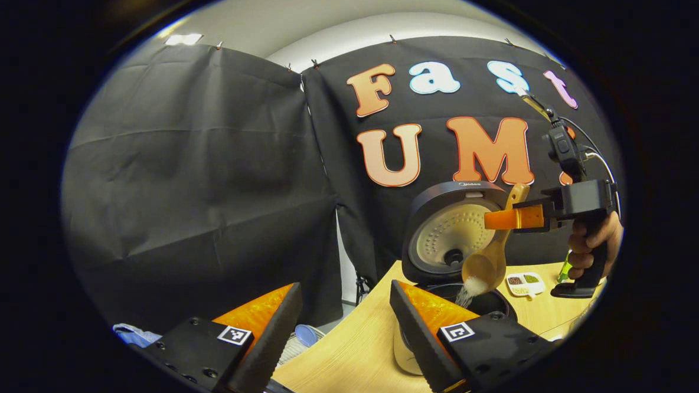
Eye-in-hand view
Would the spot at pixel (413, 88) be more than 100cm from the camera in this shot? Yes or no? no
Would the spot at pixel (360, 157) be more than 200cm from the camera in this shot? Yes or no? no
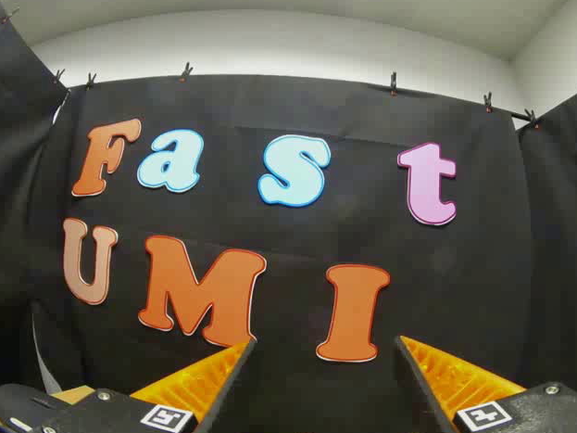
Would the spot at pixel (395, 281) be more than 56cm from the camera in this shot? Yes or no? yes
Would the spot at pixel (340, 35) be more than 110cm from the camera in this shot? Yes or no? yes
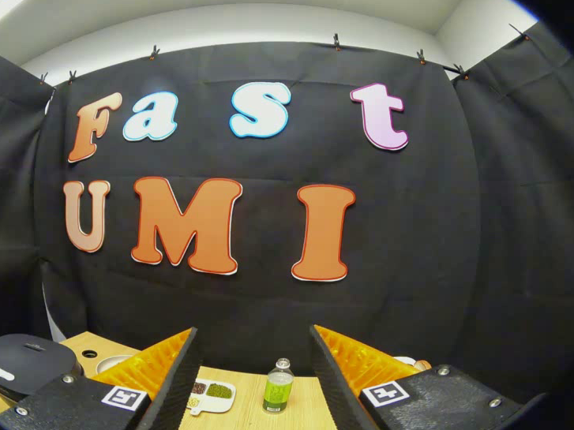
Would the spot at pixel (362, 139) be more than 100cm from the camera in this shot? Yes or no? no
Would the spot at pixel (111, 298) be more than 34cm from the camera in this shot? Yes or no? yes
